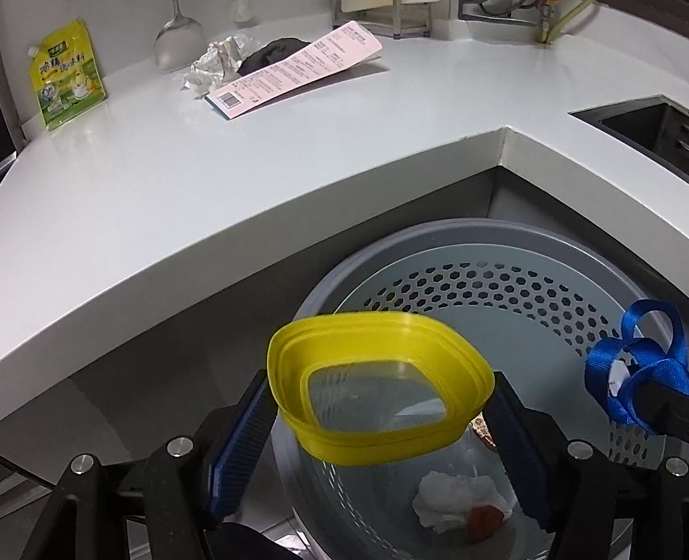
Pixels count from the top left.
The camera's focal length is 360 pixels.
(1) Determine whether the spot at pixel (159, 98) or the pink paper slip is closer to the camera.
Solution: pink paper slip
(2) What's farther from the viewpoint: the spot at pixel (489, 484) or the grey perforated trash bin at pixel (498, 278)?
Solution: spot at pixel (489, 484)
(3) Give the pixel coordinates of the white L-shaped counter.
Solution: (203, 172)
